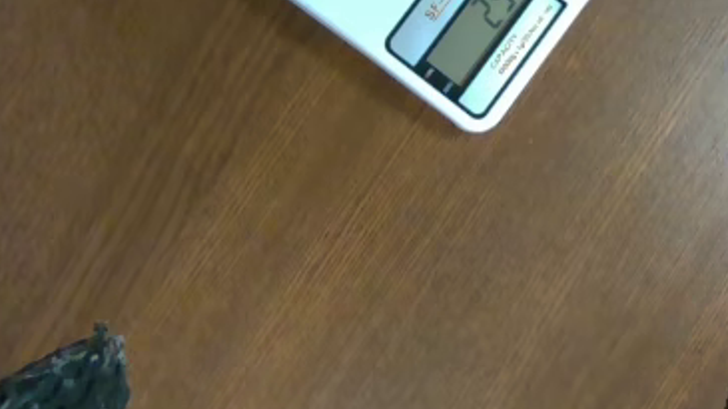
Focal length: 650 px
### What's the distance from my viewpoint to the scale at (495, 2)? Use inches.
11.0 inches.

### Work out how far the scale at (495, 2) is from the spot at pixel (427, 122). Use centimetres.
6.3 centimetres.

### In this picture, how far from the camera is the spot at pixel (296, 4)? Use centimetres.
30.5 centimetres.

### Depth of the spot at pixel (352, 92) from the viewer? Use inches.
12.0 inches.

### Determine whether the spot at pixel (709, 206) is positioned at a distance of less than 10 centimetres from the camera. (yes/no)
No.

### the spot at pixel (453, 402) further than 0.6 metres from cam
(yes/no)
No.

